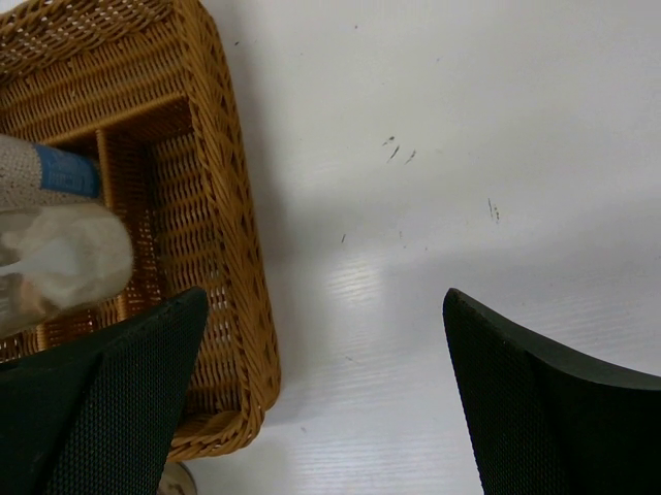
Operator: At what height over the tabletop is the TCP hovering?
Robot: The drop is 17.7 cm.
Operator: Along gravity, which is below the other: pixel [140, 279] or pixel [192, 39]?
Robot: It's pixel [140, 279].
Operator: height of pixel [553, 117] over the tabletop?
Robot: It's 0.0 cm up.
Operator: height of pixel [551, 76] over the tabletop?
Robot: Its height is 0.0 cm.
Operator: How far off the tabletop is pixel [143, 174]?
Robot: It's 1.7 cm up.
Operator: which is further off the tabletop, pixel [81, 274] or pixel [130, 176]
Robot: Pixel [81, 274] is higher.
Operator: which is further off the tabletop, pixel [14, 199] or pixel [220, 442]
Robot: Pixel [14, 199] is higher.
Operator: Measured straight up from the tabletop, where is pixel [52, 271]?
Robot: It's 15.8 cm up.
